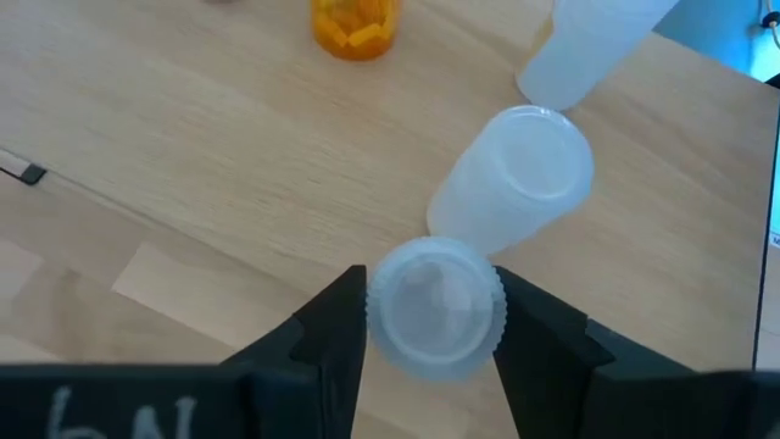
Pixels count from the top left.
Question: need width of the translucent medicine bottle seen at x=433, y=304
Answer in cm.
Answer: Close to 3.2 cm.

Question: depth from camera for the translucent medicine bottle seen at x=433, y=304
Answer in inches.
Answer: 3.5 in, roughly.

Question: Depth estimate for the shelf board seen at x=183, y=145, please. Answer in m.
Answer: Close to 0.153 m.

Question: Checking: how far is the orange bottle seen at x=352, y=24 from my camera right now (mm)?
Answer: Looks like 167 mm.

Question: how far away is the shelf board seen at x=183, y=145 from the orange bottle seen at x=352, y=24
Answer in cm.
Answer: It comes to 8.5 cm.

